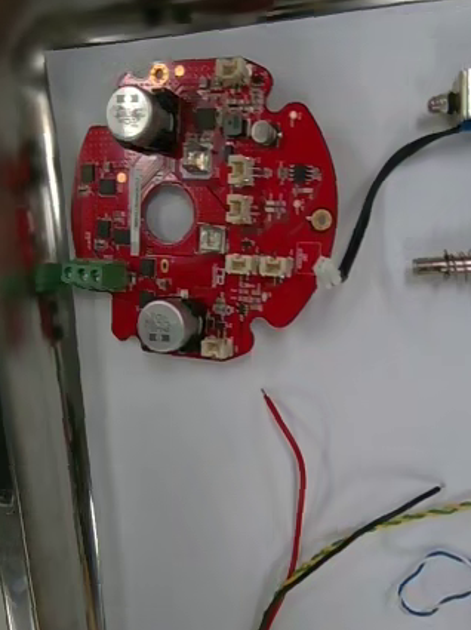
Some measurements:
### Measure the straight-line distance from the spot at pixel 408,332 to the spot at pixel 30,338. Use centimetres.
12.4

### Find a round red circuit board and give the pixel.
199,208

